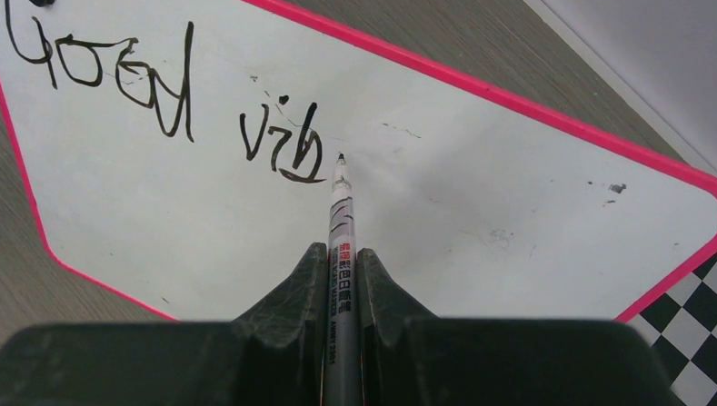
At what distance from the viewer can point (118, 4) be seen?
201mm

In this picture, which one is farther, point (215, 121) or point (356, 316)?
point (215, 121)

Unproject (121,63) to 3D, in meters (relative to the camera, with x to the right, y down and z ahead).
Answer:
(-0.134, -0.079, 0.219)

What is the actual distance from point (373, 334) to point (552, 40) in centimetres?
49.2

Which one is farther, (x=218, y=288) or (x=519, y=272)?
(x=218, y=288)

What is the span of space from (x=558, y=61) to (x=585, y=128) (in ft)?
1.113

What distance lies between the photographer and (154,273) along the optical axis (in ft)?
1.060

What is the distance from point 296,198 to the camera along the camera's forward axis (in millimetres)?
234

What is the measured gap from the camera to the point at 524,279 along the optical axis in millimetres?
217

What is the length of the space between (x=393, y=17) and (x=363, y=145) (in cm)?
31.0

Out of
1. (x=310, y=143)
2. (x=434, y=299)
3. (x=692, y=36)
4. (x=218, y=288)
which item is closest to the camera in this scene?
(x=310, y=143)

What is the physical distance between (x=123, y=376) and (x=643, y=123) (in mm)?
544

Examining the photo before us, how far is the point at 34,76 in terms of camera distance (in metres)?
0.244

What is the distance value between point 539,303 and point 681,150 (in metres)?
0.359

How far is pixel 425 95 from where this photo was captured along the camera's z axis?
179mm

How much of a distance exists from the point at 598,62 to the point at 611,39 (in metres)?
0.027

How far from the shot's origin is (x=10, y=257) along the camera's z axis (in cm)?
38.0

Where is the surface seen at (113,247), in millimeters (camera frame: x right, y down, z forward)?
(-203, 37, 319)

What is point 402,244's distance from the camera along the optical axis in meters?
0.229

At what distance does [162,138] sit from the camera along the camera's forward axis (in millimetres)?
240

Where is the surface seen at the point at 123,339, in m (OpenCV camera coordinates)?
(-0.020, 0.012, 0.033)

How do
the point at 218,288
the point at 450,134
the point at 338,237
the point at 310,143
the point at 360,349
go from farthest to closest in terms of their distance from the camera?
the point at 218,288, the point at 310,143, the point at 450,134, the point at 338,237, the point at 360,349

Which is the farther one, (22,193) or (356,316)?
(22,193)
